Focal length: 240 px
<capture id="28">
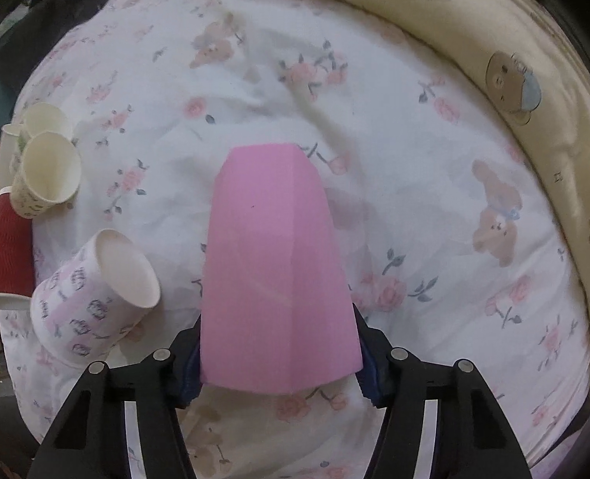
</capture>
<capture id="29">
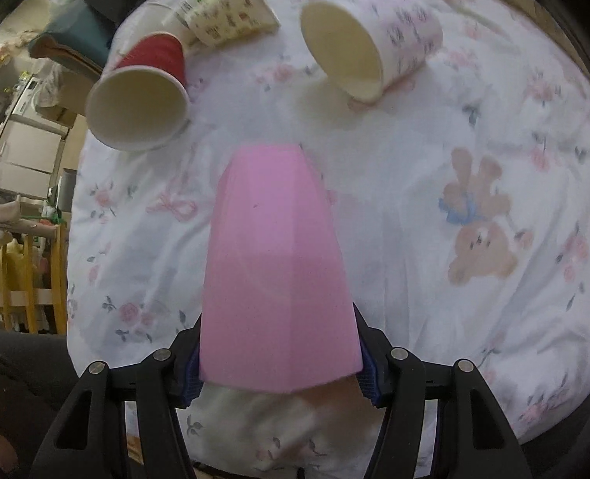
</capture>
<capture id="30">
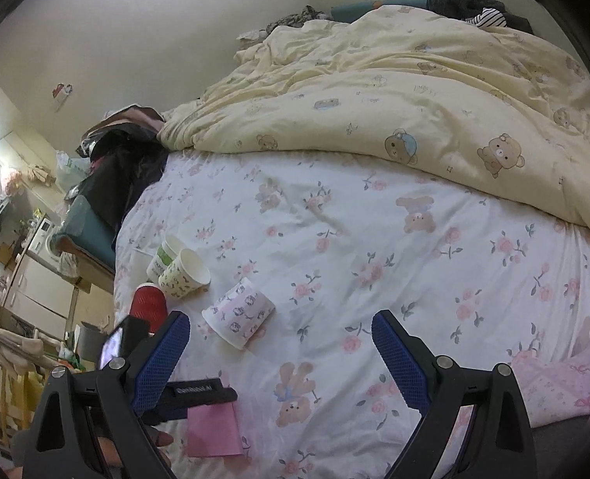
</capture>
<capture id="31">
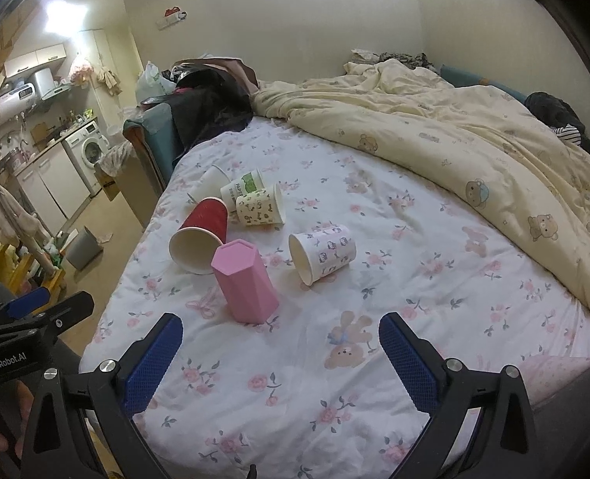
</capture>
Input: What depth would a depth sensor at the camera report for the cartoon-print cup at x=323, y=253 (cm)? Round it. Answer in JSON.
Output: {"result_cm": 29}
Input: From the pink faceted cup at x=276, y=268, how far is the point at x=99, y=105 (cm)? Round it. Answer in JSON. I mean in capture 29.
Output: {"result_cm": 18}
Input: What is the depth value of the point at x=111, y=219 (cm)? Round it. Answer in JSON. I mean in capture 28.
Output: {"result_cm": 14}
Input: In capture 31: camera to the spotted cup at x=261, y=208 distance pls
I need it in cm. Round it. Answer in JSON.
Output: {"result_cm": 39}
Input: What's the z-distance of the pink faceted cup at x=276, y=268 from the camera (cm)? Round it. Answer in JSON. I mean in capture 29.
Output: {"result_cm": 8}
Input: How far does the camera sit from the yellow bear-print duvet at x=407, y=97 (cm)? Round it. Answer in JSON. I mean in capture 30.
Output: {"result_cm": 32}
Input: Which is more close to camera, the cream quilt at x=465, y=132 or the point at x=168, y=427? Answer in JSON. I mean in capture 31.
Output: {"result": "point at x=168, y=427"}
